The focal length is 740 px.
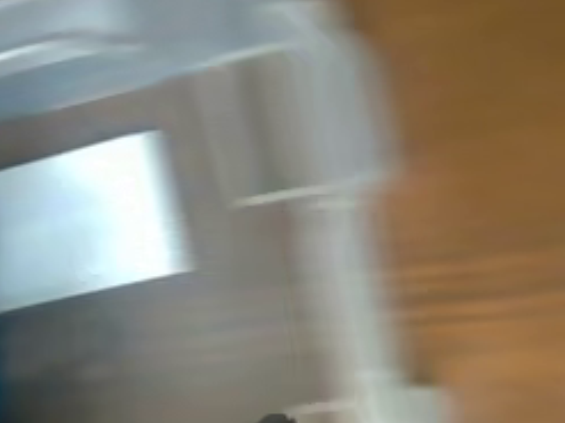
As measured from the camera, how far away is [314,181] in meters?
0.356

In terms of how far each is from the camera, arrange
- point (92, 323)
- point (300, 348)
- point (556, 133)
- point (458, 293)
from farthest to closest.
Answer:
point (92, 323) > point (300, 348) > point (458, 293) > point (556, 133)

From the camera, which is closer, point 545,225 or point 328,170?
point 545,225

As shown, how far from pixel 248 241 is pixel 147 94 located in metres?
0.088

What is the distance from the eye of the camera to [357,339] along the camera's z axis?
35.8 centimetres

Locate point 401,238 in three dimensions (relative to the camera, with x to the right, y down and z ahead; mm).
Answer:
(56, 13, 345)

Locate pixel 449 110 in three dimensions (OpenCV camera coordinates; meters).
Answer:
(0.076, -0.046, 0.330)

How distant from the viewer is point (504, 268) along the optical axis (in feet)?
1.079

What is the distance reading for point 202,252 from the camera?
0.381 metres

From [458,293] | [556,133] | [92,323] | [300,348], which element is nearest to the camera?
[556,133]

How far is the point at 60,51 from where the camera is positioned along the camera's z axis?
0.365 m

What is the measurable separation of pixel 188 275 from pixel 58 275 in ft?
0.238

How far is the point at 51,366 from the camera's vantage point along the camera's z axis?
0.421 meters

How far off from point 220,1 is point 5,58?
0.100 metres

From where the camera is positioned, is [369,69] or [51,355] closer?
[369,69]

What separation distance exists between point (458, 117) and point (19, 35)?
0.597 feet

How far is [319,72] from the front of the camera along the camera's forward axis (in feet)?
1.145

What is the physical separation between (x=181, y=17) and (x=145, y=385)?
0.187 m

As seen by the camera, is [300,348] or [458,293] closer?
[458,293]

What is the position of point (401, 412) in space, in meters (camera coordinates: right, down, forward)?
(0.057, 0.096, 0.355)

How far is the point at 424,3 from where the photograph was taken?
0.328 metres

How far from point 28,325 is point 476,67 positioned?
26.9 centimetres

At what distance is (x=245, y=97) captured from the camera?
1.190 ft
